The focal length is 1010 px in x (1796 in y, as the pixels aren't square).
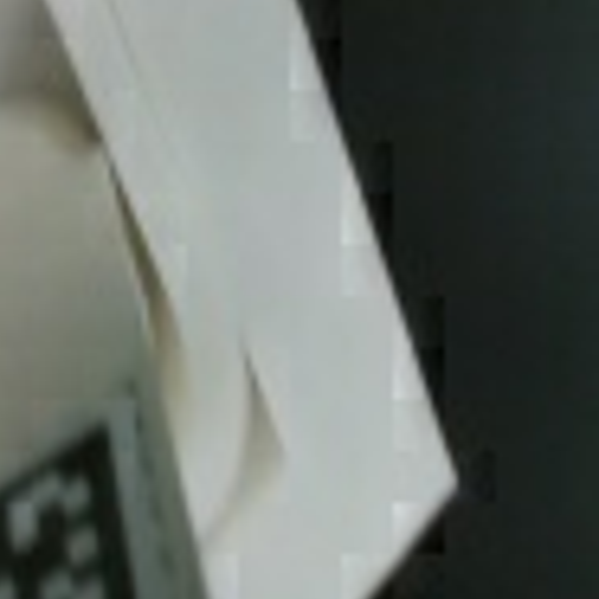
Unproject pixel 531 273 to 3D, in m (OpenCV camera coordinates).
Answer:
(0.041, -0.002, 0.194)

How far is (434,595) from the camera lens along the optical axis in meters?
0.20

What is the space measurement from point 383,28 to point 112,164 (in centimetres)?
5.5

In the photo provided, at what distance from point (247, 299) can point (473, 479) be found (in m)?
0.07

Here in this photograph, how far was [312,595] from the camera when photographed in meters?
0.16

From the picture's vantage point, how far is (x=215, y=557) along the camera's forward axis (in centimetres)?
15.4

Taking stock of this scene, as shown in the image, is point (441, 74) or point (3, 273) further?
point (441, 74)

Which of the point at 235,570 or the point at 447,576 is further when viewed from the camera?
the point at 447,576

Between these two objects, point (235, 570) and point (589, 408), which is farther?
point (589, 408)

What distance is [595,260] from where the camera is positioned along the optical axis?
19.7cm

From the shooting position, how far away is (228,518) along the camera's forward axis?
153 mm

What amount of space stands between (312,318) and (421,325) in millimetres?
44

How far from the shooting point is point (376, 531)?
16.1 centimetres

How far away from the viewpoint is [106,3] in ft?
0.44

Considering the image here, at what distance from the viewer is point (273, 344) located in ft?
0.49

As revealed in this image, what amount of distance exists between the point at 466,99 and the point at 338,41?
2.5cm

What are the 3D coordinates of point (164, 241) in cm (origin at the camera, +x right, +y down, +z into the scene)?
(-1.9, -0.5, 14.2)

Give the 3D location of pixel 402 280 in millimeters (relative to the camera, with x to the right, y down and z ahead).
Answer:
(18, -2, 186)

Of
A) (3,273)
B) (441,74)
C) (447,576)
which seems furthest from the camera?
(447,576)

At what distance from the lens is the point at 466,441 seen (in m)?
0.20

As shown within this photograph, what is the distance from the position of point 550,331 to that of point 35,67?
0.10m

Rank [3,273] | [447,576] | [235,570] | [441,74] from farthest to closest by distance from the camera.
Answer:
[447,576]
[441,74]
[235,570]
[3,273]

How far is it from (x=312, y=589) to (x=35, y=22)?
6.6 cm
